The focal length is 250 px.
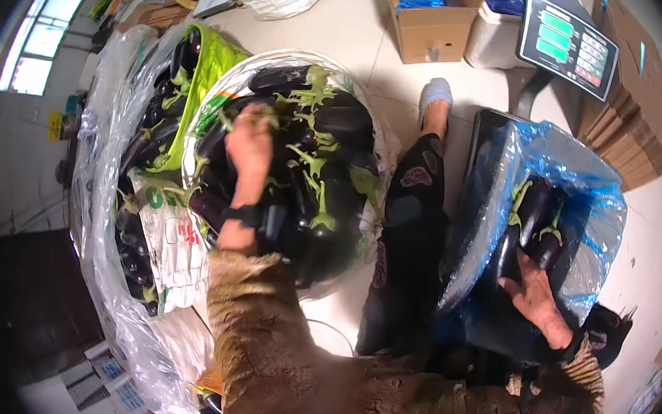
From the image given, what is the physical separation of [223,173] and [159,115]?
1.365ft

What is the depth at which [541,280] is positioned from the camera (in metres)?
0.255

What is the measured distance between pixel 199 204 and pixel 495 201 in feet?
1.774

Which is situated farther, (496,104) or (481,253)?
(496,104)

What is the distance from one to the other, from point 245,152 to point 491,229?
38.9cm

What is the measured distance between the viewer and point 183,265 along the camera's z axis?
0.701 m

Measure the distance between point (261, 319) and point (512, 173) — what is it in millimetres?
399

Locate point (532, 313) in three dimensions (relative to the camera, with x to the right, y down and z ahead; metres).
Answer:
(0.291, 0.158, 0.239)

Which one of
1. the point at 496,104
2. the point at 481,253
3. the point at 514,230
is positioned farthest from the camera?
the point at 496,104

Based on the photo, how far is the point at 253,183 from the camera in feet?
1.203

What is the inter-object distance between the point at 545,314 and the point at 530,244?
0.586ft

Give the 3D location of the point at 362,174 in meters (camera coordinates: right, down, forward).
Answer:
(0.051, -0.052, 0.389)

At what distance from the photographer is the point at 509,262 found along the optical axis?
0.341 meters

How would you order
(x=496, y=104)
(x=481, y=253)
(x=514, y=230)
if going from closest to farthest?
(x=481, y=253), (x=514, y=230), (x=496, y=104)

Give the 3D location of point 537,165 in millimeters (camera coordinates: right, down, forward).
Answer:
(332, -67, 286)

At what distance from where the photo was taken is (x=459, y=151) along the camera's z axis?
0.605m

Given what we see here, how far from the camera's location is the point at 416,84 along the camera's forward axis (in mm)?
632

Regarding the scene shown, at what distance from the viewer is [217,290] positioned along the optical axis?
0.296 meters

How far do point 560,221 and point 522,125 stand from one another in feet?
0.841

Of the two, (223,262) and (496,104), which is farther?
(496,104)

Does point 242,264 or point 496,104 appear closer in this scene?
point 242,264

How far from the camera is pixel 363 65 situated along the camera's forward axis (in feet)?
2.258

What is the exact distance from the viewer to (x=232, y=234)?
1.090 ft
